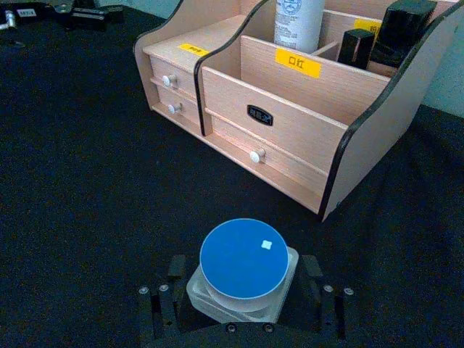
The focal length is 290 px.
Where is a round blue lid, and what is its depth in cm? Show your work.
Position in the image: (243, 254)
Endpoints: (200, 259), (287, 259)
Apparent size = 287 - 200 = 87 px
True size ≈ 5.1 cm
Distance = focal length × true size / apparent size = 290 × 5.1 / 87 = 17.0 cm
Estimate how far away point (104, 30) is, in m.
0.359
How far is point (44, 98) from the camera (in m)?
0.436
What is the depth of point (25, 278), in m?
0.227
